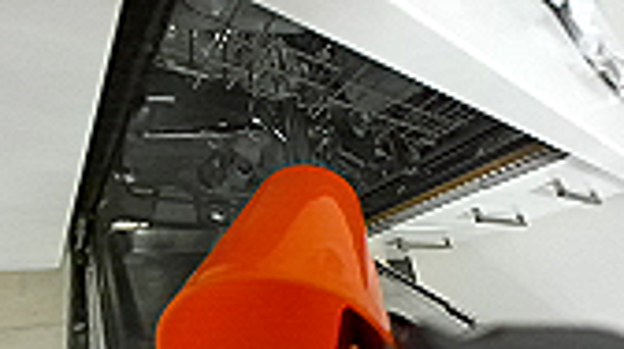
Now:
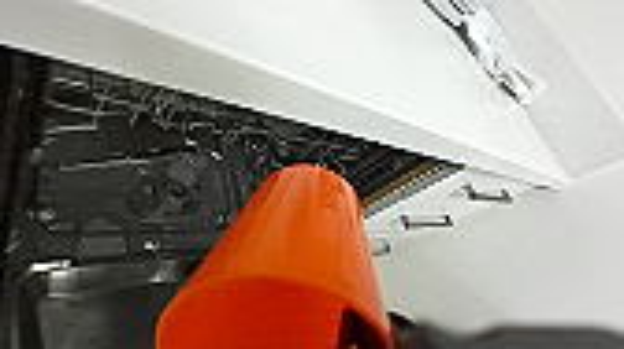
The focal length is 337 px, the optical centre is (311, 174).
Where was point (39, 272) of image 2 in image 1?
[121, 231]
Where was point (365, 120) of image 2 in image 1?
[488, 87]
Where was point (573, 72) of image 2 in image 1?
out of view
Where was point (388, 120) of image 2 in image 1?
[511, 89]
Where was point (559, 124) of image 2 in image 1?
out of view
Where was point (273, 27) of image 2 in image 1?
out of view
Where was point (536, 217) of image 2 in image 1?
out of view
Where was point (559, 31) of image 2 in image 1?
out of view
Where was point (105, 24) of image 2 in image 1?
out of view
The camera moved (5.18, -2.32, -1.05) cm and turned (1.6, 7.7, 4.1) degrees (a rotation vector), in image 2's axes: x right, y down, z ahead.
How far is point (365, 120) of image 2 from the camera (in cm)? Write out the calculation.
Same point in image 1: (488, 87)
Lens distortion: small
Without the rotation = (488, 87) rotated by (-1.6, -7.7, -4.1) degrees = (427, 92)
Shift in x = 427 − 365 = 62 px
Pixels from centre = 427 − 311 = 116 px
Depth = (focal length × move right − pixels from centre × move ahead) / shift = (337 × 5.18 − 116 × (-1.05)) / 62 = (1745.66 − (-121.8)) / 62 = 1867.46 / 62 = 30.1 cm
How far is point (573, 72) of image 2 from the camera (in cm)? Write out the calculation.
Same point in image 1: out of view, so can't triangulate
Depth by eye ≈ 91.1 cm
